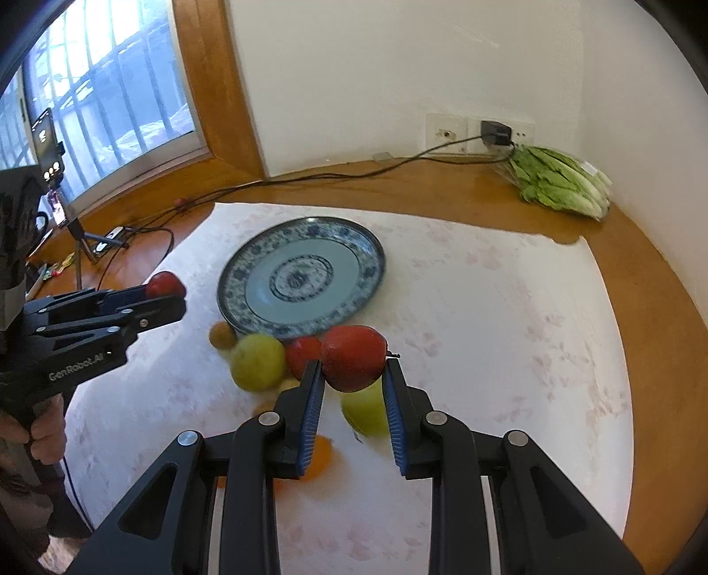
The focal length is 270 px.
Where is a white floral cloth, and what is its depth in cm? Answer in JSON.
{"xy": [487, 332], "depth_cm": 21.8}
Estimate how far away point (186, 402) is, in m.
0.197
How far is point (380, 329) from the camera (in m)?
0.234
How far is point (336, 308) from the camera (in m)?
0.246
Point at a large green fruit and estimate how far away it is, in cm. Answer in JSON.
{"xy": [258, 362], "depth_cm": 18.0}
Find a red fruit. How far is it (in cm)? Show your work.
Position in the image: (302, 350)
Edge pixels: (288, 366), (316, 338)
Size in the image = √((316 - 288)² + (366 - 338)²) = 40 px
Real size ≈ 3.0 cm
Distance from the camera = focal length · real size / size in the image = 270 · 3.0 / 40 = 20.2 cm
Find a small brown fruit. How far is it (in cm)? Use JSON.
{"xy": [222, 336], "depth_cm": 21.9}
